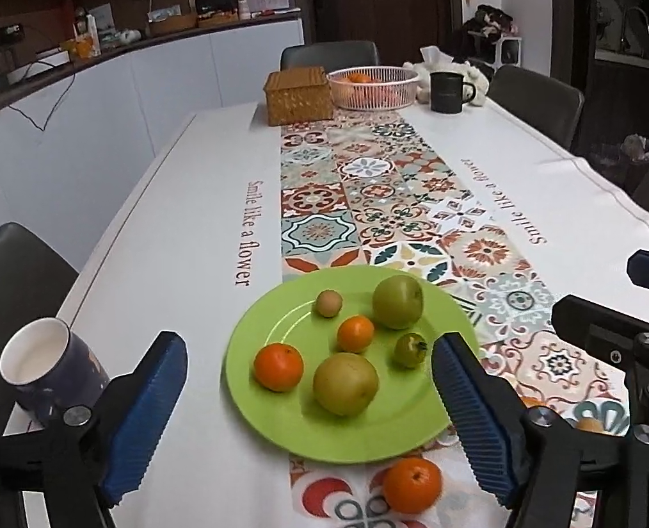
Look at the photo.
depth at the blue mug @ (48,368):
26.1 cm
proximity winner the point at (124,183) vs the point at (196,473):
the point at (196,473)
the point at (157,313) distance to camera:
42.4 cm
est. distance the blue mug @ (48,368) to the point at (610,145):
263.2 cm
